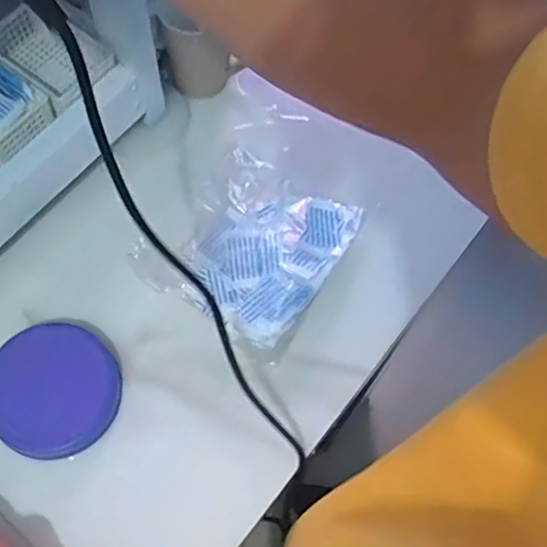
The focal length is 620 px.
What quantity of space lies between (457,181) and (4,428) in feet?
1.321

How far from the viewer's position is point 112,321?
56.2cm

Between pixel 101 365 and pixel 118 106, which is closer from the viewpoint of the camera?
pixel 101 365

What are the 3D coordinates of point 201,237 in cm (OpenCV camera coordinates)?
(-7.0, -3.3, 58.5)

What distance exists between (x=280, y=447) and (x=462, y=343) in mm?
760

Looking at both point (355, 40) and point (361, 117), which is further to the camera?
point (361, 117)

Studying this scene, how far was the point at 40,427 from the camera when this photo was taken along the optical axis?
50.1 centimetres

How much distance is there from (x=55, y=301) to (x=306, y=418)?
10.19 inches

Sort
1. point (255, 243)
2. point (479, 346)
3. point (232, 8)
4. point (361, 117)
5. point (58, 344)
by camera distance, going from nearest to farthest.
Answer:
point (232, 8) < point (361, 117) < point (58, 344) < point (255, 243) < point (479, 346)

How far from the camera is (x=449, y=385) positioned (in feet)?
4.184

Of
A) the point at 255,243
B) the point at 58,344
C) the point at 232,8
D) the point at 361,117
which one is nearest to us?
the point at 232,8

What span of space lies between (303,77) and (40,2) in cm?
12.9

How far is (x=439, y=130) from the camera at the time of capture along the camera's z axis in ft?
1.028

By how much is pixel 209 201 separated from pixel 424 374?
822mm

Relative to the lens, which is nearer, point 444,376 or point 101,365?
point 101,365

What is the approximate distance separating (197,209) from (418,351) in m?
0.776

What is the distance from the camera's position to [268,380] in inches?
21.98

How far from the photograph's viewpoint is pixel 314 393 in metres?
0.558

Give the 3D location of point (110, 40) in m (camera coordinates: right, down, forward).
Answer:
(-0.158, -0.223, 0.603)

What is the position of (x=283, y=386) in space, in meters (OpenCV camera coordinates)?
(0.009, 0.104, 0.558)

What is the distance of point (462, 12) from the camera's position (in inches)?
10.76

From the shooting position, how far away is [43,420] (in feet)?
1.650

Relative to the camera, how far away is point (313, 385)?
560 millimetres
